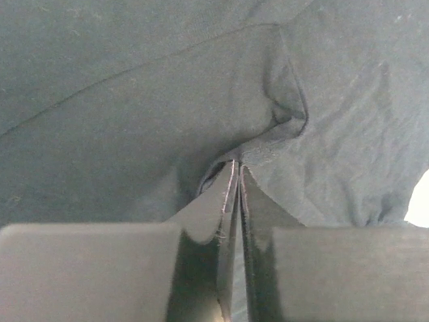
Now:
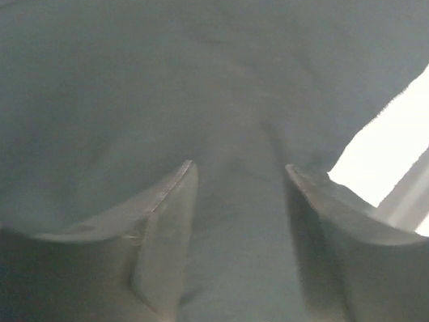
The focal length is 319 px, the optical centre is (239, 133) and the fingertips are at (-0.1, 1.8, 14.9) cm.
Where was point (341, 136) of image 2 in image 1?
[411, 177]
